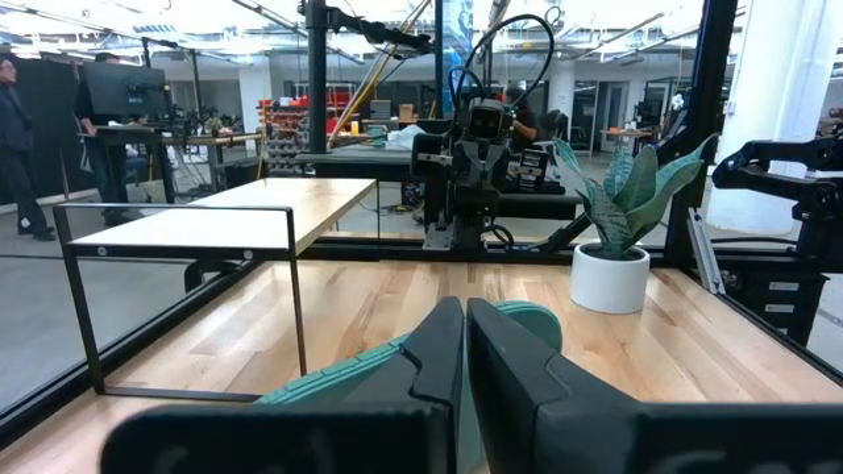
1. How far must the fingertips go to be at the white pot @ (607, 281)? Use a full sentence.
The straight-line distance between the gripper tips and the white pot @ (607, 281) is 0.401 meters.
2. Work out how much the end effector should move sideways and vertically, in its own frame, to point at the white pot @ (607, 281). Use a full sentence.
To center the white pot @ (607, 281) on the tool axis, the gripper moves 0.187 meters to the right and 0.143 meters down.
